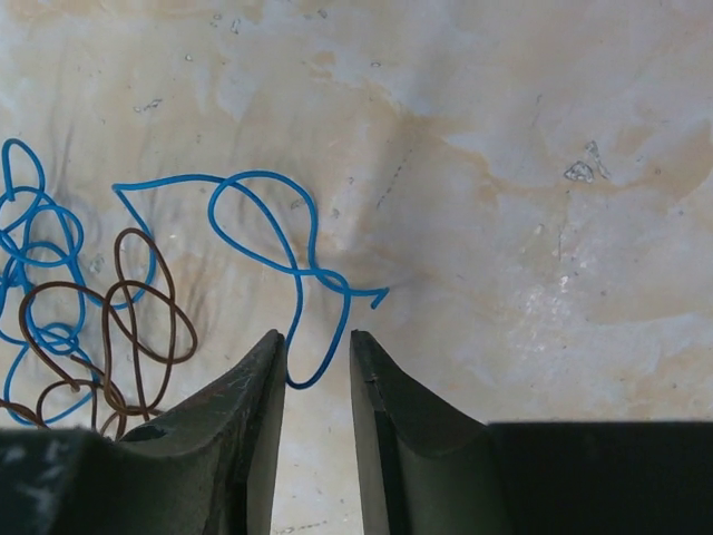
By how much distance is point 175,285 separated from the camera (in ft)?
0.577

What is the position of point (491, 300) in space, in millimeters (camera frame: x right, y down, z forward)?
(43, 11, 156)

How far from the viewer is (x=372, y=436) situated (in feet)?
0.286

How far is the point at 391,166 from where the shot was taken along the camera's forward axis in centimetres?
15.2

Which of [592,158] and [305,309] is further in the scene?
[305,309]

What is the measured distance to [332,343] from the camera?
0.170 m

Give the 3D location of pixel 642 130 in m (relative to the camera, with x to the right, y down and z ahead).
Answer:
(0.080, -0.038, 0.138)

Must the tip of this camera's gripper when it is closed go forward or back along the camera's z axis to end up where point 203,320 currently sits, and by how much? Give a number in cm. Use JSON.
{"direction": "forward", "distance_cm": 2.9}

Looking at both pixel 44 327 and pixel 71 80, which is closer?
pixel 71 80

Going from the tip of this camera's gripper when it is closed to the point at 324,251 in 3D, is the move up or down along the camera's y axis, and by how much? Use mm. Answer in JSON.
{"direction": "up", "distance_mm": 27}

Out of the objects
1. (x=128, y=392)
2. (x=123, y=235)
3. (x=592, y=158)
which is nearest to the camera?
(x=592, y=158)

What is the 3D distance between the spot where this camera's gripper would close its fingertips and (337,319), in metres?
0.020

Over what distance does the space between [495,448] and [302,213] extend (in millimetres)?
131

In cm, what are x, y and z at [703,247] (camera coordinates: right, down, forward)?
(9.9, -0.6, 14.2)

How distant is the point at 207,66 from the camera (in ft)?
0.508

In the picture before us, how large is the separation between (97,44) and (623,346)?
0.652 ft

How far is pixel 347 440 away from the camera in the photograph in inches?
7.01

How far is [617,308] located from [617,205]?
0.031m

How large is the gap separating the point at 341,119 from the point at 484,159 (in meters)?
0.045

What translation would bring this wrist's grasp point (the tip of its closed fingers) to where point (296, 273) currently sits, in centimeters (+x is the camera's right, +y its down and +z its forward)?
(-0.9, -1.9, 1.8)

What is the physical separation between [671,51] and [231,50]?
126 mm

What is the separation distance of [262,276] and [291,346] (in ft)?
0.089

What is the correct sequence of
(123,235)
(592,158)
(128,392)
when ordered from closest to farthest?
(592,158)
(123,235)
(128,392)

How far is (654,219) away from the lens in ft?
0.467

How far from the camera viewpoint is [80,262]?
0.595 feet

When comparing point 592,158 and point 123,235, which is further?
point 123,235

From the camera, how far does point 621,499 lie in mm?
32
